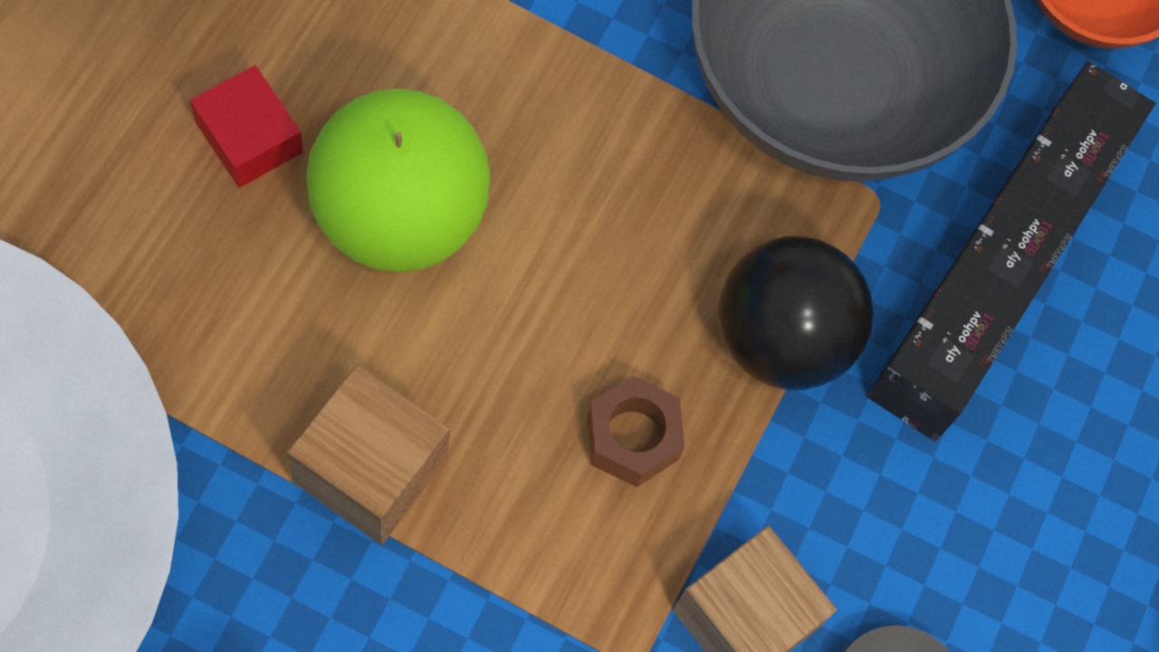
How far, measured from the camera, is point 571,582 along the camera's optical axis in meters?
0.840

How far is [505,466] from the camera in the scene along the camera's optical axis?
85.5cm

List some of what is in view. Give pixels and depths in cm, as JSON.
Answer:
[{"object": "block", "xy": [247, 126], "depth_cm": 87.4}, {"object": "nut", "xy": [646, 405], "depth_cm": 85.6}]

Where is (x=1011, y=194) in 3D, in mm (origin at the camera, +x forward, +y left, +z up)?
(874, -191, 58)

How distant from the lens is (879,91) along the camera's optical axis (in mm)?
928

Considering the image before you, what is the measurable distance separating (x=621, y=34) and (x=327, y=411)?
24.6cm

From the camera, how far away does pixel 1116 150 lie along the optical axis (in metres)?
0.886

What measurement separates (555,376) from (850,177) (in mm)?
156

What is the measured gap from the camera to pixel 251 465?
0.847 m

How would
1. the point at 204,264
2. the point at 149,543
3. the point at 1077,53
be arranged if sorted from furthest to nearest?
the point at 1077,53 → the point at 204,264 → the point at 149,543

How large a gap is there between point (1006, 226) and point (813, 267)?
101mm

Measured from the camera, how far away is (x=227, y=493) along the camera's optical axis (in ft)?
2.762

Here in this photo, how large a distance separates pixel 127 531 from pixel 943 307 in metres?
0.358

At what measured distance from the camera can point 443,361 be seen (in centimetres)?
86.8

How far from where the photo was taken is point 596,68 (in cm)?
92.4

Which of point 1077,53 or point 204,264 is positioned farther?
point 1077,53

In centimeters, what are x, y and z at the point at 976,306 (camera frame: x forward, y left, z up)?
(85.4, -17.2, 0.8)

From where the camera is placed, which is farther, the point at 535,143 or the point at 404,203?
the point at 535,143
